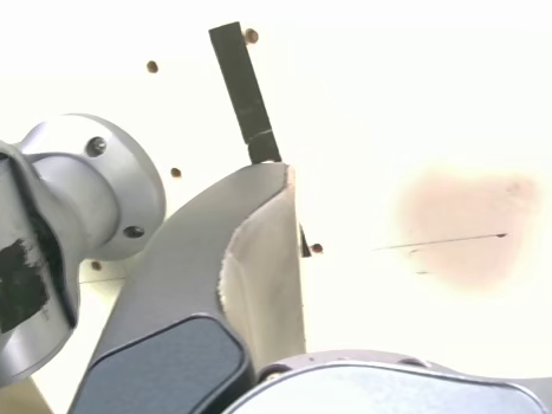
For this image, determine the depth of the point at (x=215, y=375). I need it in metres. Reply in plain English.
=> Measured from the camera, the point at (x=215, y=375) is 0.065 metres away.
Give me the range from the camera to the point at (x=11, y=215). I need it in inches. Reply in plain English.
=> The camera sees the point at (x=11, y=215) at a depth of 8.7 inches.
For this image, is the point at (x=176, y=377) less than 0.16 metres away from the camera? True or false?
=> True.
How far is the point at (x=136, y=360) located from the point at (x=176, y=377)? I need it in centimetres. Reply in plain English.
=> The actual distance between the point at (x=136, y=360) and the point at (x=176, y=377) is close to 0.8 centimetres.
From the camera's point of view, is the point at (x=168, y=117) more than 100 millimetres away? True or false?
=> True.
